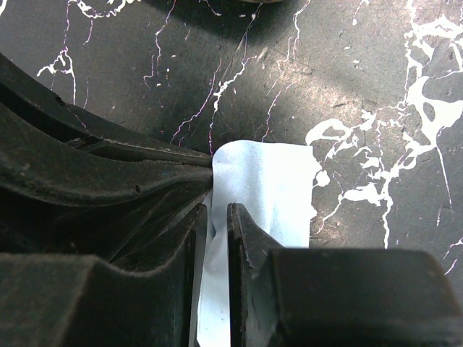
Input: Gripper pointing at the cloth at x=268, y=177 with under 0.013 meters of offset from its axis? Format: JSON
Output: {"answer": false}
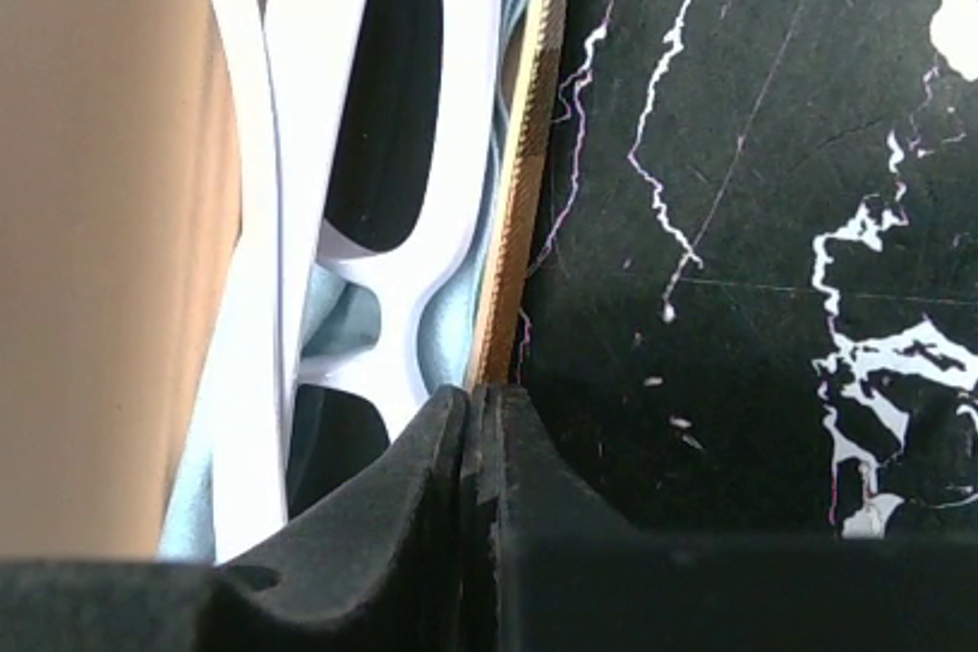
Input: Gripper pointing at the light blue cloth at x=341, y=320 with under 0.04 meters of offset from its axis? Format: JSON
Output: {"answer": true}
